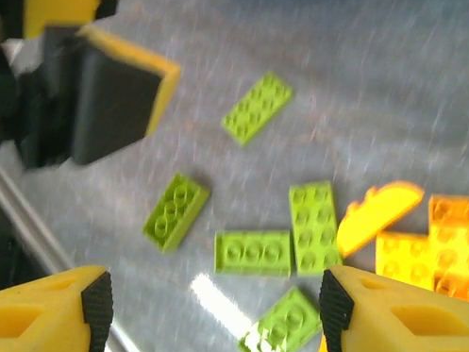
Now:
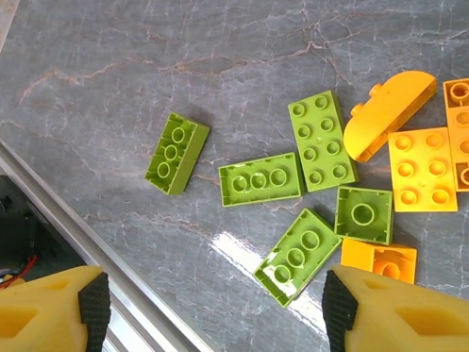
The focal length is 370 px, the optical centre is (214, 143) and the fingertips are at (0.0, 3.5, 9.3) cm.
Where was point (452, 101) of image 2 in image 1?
[435, 216]
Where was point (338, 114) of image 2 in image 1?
[333, 205]
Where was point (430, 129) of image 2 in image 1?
[414, 236]
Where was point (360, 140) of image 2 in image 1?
[353, 237]
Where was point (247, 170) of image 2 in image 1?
[242, 240]
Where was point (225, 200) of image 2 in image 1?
[217, 264]
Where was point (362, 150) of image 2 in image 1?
[353, 246]
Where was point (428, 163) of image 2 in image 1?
[410, 267]
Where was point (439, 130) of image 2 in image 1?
[422, 240]
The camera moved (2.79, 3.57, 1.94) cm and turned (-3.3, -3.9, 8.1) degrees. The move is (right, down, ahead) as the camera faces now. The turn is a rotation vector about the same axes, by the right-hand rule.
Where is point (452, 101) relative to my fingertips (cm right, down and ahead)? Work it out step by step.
In image 1: (435, 216)
Lens distortion: small
With the camera's turn undone = (435, 216) rotated by (3.3, 3.9, -8.1) degrees = (476, 162)
Disparity in y = 162 − 101 = 61 px
Pixels from centre = 162 − 143 = 19 px
Depth = (focal length × move down − pixels from centre × move ahead) / disparity = (370 × 3.57 − 19 × 1.94) / 61 = (1320.9 − 36.86) / 61 = 1284.04 / 61 = 21.0 cm
Right of the camera ≈ 13.7 cm
Down from the camera ≈ -2.4 cm
From the fingertips = (right, down, depth) − fingertips = (13.7, -2.4, 21.0) − (0.0, 3.5, 9.3) = (13.7, -5.9, 11.7) cm
Would the fingertips close on that exact spot? no
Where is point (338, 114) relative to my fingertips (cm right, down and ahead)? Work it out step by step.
In image 1: (333, 205)
Lens distortion: small
With the camera's turn undone = (333, 205) rotated by (3.3, 3.9, -8.1) degrees = (367, 165)
Disparity in y = 165 − 114 = 51 px
Pixels from centre = 165 − 143 = 22 px
Depth = (focal length × move down − pixels from centre × move ahead) / disparity = (370 × 3.57 − 22 × 1.94) / 51 = (1320.9 − 42.68) / 51 = 1278.22 / 51 = 25.1 cm
Right of the camera = (x − centre x) × depth / focal length = (338 − 214) × 25.1 / 370 = 8.4 cm
Down from the camera = (y − centre y) × depth / focal length = (114 − 143) × 25.1 / 370 = -2.0 cm
From the fingertips = (right, down, depth) − fingertips = (8.4, -2.0, 25.1) − (0.0, 3.5, 9.3) = (8.4, -5.5, 15.8) cm
Would the fingertips close on that exact spot? no
